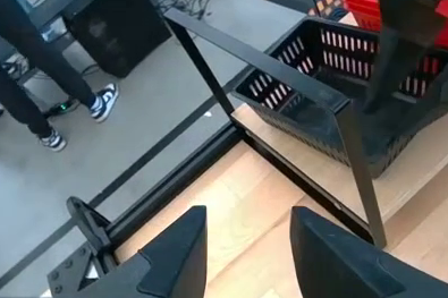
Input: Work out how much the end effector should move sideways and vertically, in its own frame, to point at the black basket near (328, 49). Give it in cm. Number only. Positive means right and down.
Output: [10.0, -3.5]
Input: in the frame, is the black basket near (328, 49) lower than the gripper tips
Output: no
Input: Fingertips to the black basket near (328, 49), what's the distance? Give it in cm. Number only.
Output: 31.4
